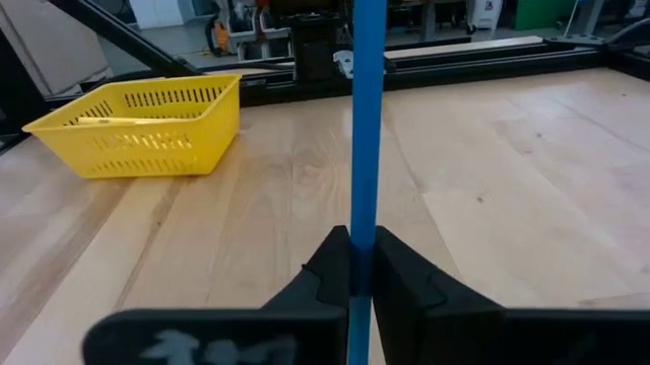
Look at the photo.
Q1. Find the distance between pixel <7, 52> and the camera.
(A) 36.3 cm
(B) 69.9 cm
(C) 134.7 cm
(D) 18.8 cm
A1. A

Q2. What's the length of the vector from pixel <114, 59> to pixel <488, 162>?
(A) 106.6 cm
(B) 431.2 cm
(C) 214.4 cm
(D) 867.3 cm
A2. B

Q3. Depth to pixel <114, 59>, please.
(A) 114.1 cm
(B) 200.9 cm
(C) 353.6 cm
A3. C

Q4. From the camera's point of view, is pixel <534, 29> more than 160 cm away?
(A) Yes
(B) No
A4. A

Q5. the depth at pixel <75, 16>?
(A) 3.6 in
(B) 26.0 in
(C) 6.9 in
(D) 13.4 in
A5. D

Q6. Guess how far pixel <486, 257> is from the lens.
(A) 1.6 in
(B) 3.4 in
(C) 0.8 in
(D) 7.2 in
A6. D

